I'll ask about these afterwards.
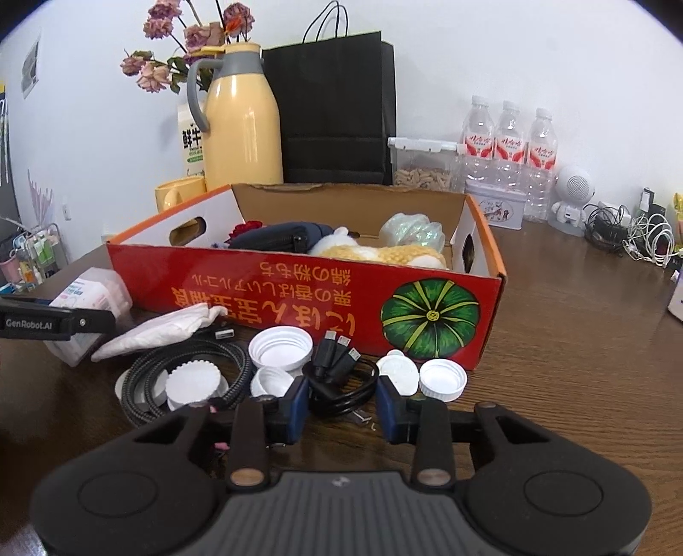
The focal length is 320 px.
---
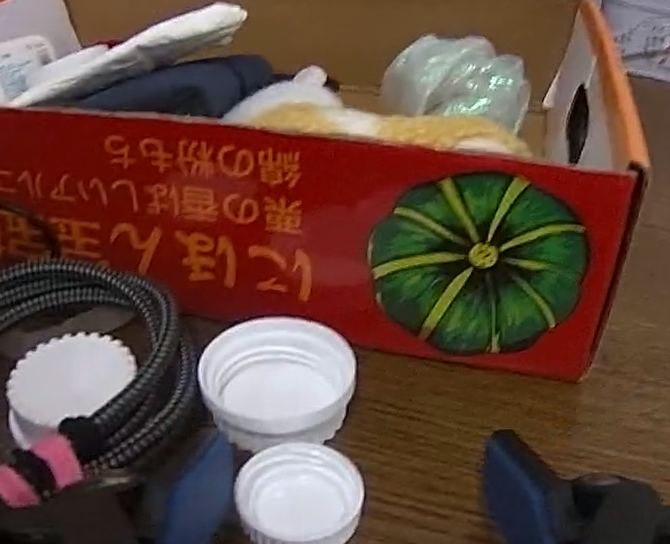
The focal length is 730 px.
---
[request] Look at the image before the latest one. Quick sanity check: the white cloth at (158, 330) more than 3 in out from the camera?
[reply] Yes
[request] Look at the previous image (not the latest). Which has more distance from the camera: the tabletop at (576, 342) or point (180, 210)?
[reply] Point (180, 210)
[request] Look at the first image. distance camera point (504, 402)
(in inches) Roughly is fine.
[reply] 7 in
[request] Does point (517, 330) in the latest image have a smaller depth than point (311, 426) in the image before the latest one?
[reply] No
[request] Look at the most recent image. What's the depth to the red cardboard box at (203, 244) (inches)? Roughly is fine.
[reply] 8 in
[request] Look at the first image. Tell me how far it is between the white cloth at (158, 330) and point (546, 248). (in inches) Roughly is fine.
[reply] 19 in
